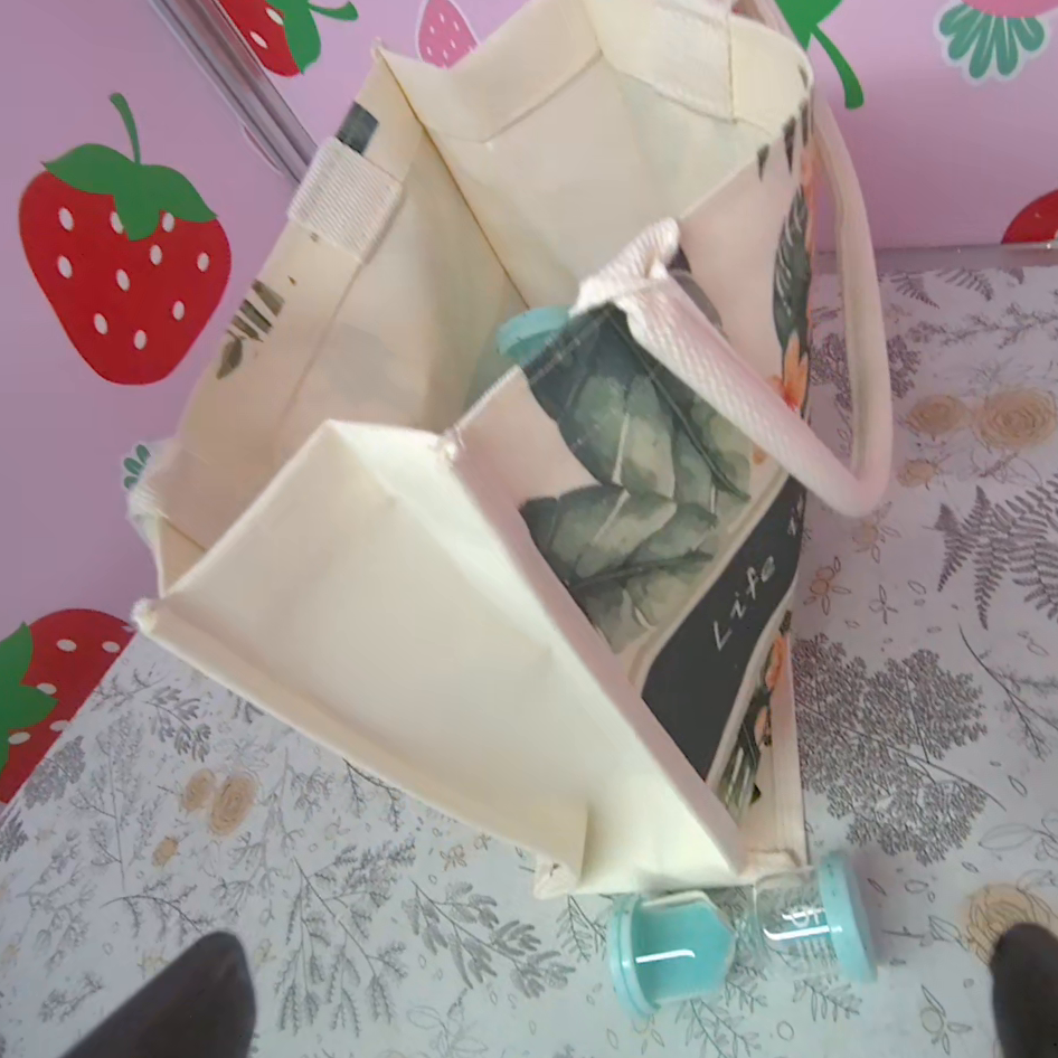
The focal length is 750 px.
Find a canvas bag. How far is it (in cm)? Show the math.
Location: (491, 584)
Edge pixels: (407, 791), (806, 58)
Apparent size = sqrt((806 - 407)^2 + (791 - 58)^2) = 835 px
Actual size ≈ 25.1 cm
Depth = focal length * actual size / apparent size = 750 * 25.1 / 835 = 22.5 cm
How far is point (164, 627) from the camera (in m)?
0.184
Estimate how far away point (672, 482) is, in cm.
22.9
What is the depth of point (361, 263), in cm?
31.9
